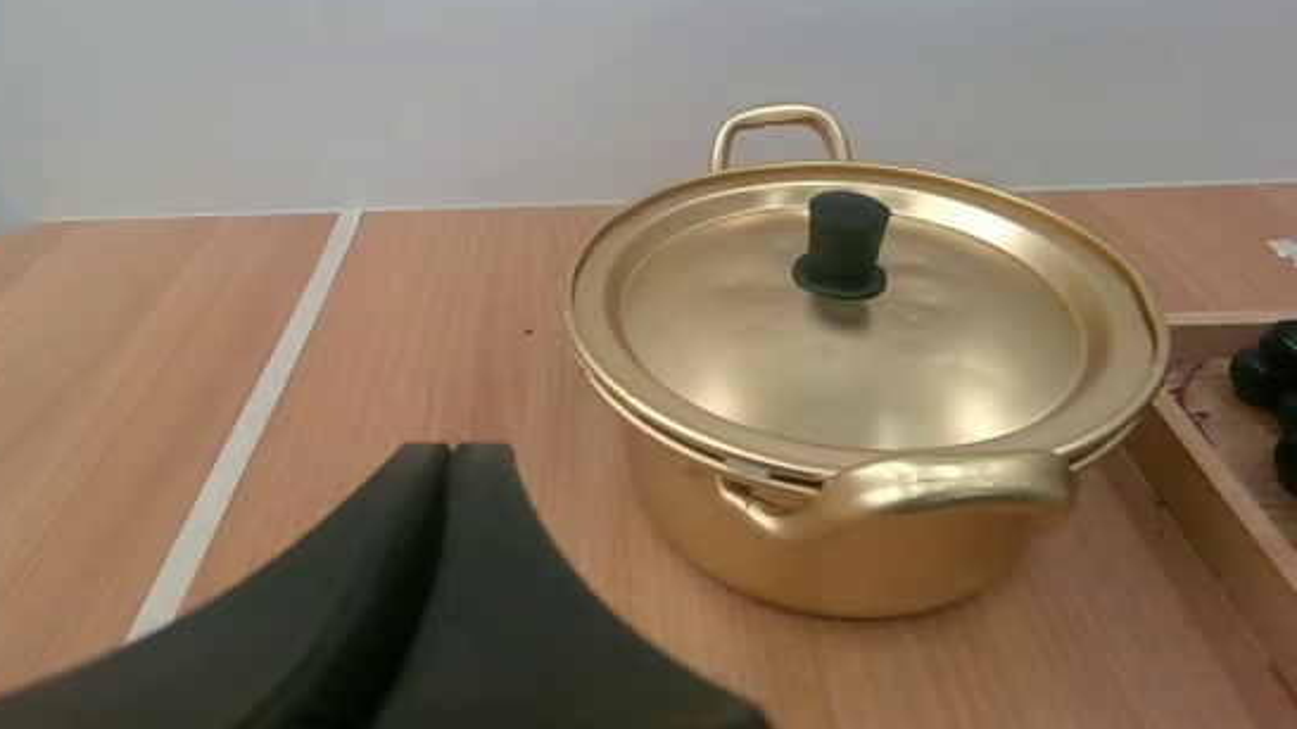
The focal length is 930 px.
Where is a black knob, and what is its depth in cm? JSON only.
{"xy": [844, 243], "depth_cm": 26.4}
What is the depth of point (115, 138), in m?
0.495
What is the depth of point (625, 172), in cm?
49.0
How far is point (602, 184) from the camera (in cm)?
49.4
